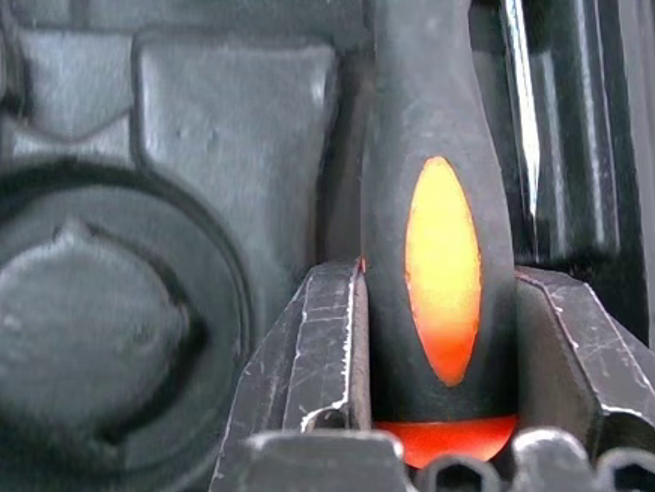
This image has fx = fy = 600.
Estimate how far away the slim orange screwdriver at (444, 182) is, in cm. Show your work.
Real size ≈ 2.0 cm
Endpoints: (362, 188), (501, 179)
Apparent size = sqrt((501 - 362)^2 + (188 - 179)^2) = 139 px
Depth = focal length * real size / apparent size = 600 * 2.0 / 139 = 8.6 cm
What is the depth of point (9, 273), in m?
0.09
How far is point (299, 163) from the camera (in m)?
0.10
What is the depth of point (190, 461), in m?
0.09
